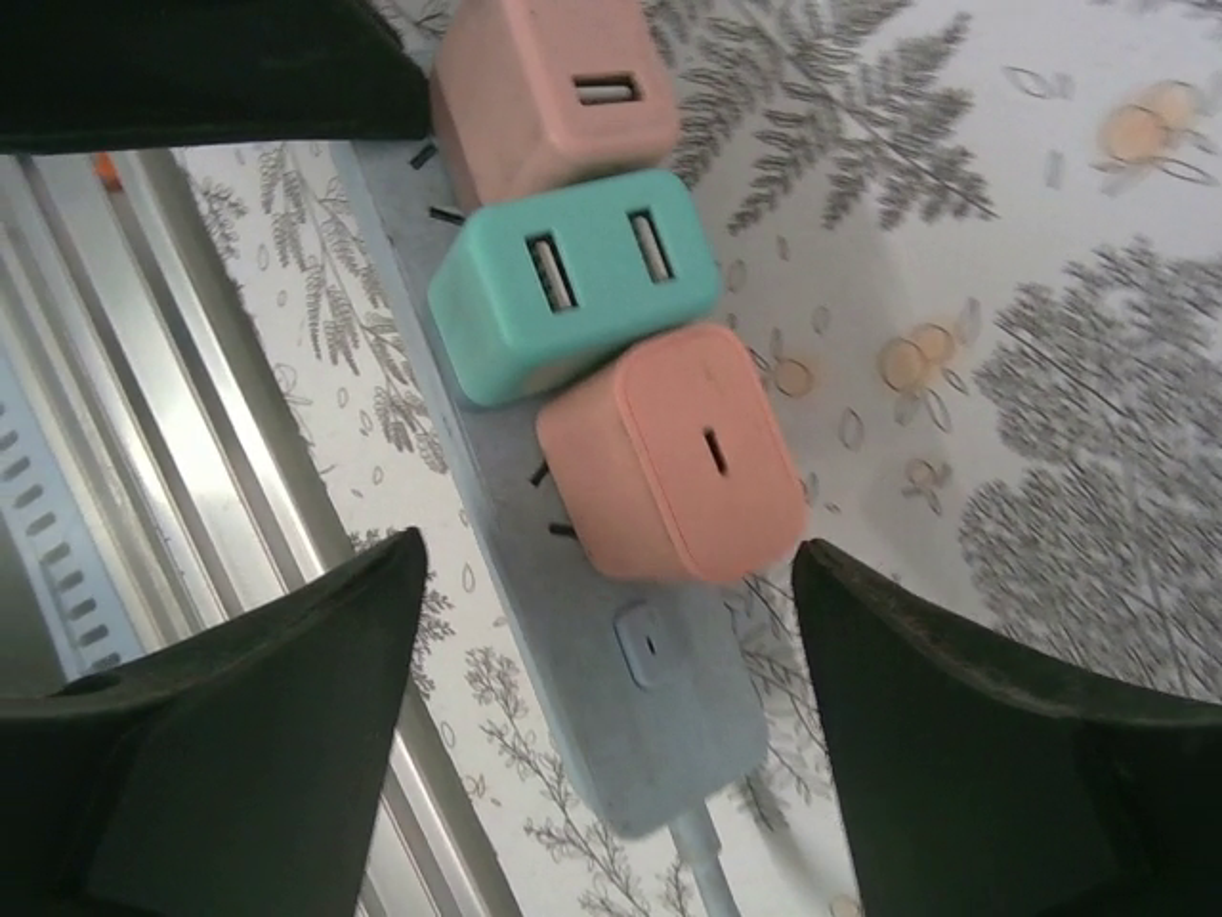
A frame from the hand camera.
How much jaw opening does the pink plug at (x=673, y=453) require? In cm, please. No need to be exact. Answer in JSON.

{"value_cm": 4}

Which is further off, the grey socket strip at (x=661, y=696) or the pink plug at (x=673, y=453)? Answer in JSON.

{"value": "grey socket strip"}

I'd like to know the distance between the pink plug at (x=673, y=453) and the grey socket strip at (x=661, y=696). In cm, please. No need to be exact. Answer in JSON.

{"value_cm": 6}

